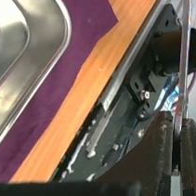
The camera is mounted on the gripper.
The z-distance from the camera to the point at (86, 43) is 41.2 centimeters.
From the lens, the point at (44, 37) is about 34.4 centimeters away.
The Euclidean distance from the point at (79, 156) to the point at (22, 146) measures 9.3 centimeters.
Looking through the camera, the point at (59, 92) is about 35.6 centimeters away.
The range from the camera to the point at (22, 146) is 32.3 centimeters.
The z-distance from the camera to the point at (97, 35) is 43.0 centimeters.
